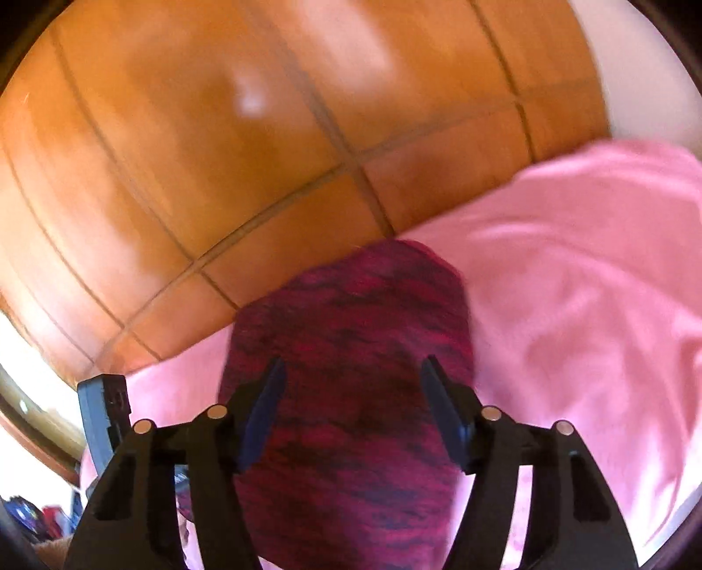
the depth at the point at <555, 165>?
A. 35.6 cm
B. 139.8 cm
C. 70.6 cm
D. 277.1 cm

A

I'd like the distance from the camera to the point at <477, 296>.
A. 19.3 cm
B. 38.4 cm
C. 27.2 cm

C

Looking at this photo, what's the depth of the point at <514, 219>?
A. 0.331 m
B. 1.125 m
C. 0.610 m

A

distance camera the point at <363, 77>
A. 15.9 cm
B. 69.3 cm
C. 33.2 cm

C

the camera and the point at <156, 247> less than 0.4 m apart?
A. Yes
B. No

B

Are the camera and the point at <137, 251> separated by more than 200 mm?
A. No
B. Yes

B

